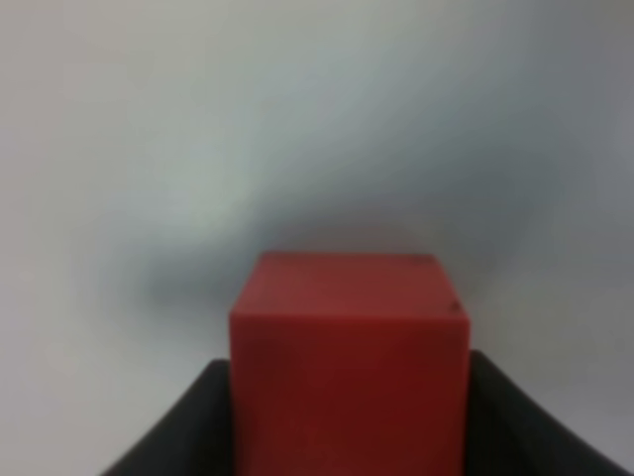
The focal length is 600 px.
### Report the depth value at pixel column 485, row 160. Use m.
0.130m.

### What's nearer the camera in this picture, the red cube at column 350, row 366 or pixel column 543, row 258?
That would be the red cube at column 350, row 366.

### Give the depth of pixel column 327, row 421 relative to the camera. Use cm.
About 10.4cm.

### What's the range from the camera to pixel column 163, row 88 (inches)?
Looks like 5.1in.

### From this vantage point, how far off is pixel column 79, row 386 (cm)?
About 14.3cm from the camera.

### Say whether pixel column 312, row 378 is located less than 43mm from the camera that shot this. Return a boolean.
false

